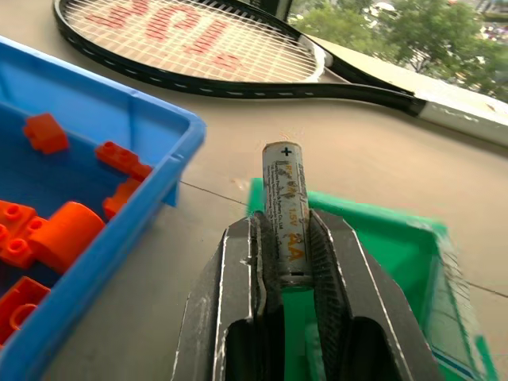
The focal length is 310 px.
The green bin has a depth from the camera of 18 centimetres.
